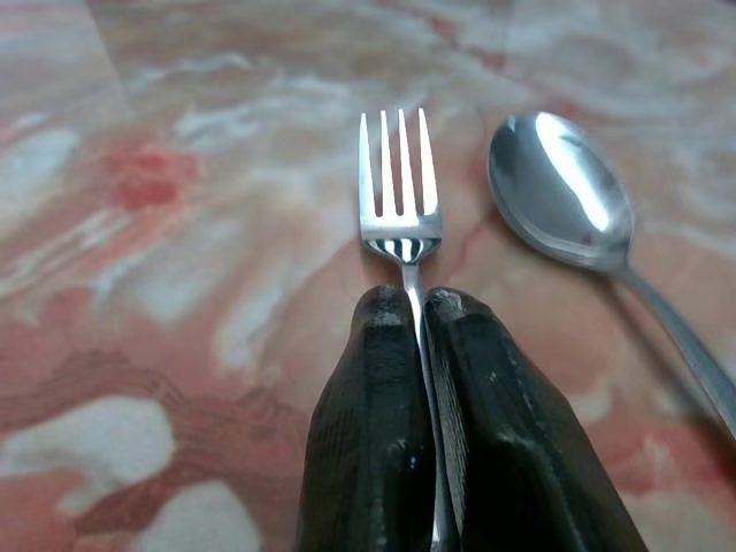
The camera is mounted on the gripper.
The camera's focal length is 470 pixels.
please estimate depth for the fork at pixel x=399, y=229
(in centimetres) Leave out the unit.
14
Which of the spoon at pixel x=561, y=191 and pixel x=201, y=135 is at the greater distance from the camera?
pixel x=201, y=135
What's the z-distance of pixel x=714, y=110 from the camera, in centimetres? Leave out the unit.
20
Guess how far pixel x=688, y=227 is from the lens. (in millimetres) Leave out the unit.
139
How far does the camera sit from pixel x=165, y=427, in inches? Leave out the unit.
4
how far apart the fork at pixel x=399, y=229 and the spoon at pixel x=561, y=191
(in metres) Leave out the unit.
0.05
